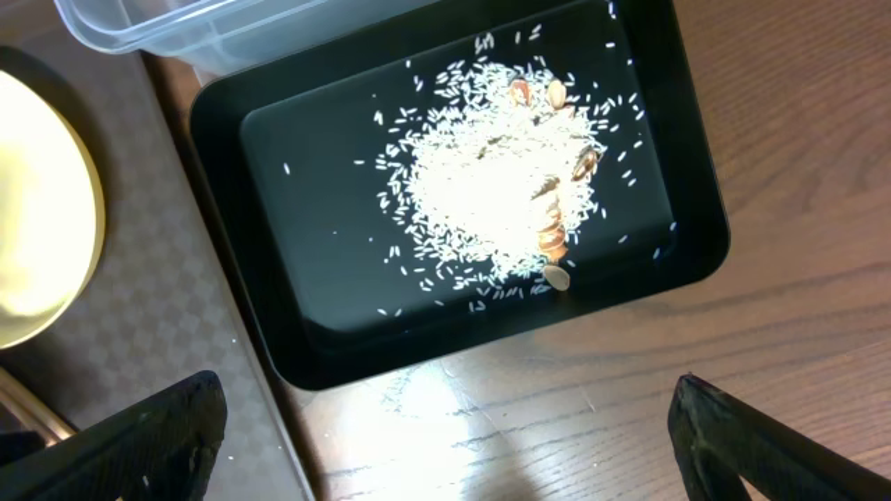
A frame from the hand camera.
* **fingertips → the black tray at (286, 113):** 24.8cm
